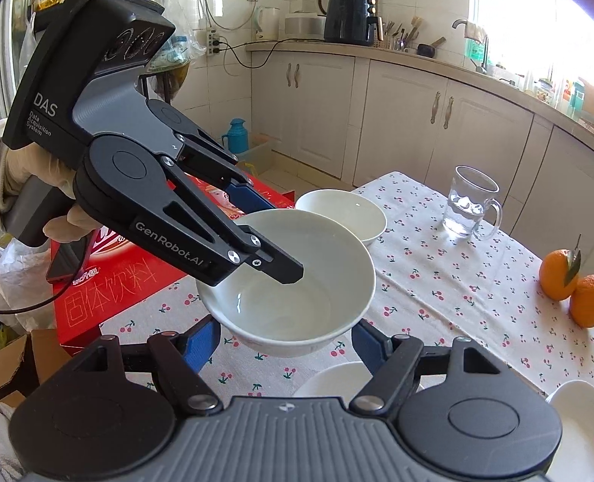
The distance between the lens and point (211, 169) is 17.8 centimetres.
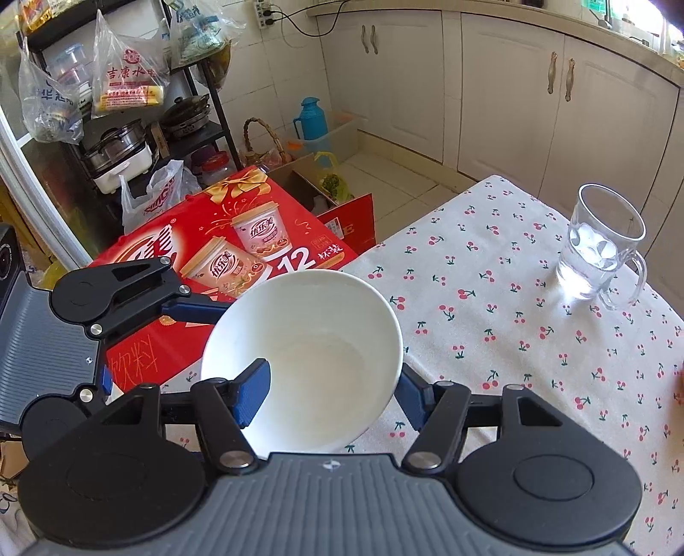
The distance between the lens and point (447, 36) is 78.3 centimetres.
